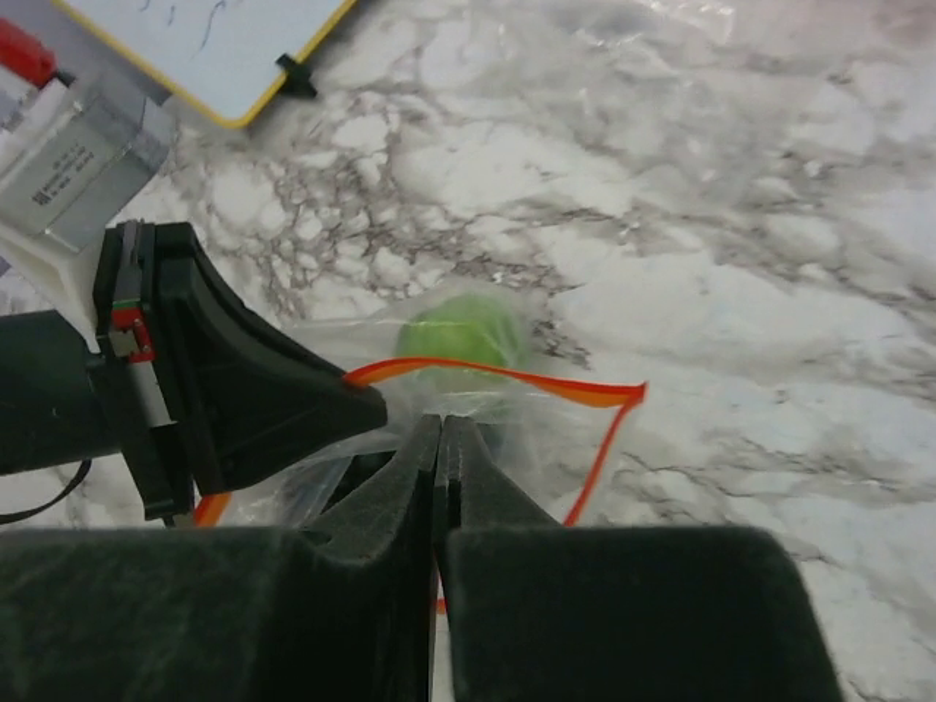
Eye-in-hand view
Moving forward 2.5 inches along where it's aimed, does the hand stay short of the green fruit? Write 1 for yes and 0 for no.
1
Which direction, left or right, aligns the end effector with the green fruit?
right
